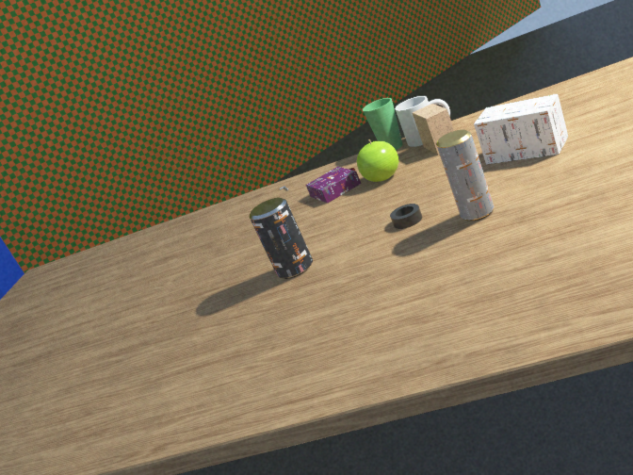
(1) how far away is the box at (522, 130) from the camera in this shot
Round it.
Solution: Its depth is about 4 ft.
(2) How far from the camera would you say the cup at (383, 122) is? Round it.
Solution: 5 ft or so.
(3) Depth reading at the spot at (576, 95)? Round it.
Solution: Looks like 4 ft.
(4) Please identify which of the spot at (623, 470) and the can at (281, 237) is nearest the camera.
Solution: That's the can at (281, 237).
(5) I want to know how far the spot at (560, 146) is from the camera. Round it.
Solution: Roughly 4 ft from the viewpoint.
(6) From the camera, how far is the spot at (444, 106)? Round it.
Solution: 5 ft, roughly.
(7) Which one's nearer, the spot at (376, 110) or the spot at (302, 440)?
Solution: Going with the spot at (302, 440).
